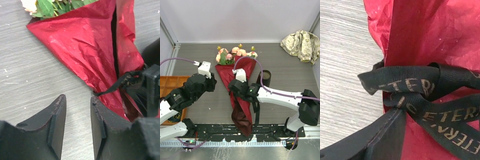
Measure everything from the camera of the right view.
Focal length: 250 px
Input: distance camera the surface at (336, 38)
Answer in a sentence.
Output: The range from the camera to the surface at (336, 38) is 284 millimeters.
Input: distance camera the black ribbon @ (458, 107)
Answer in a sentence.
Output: The range from the camera to the black ribbon @ (458, 107) is 140 millimeters.
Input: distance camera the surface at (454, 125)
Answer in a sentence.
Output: The range from the camera to the surface at (454, 125) is 149 millimeters.
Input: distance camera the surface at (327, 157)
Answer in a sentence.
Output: The range from the camera to the surface at (327, 157) is 76 millimeters.
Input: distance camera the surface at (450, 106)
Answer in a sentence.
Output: The range from the camera to the surface at (450, 106) is 139 millimeters.
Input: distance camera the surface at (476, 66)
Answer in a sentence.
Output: The range from the camera to the surface at (476, 66) is 157 millimeters.
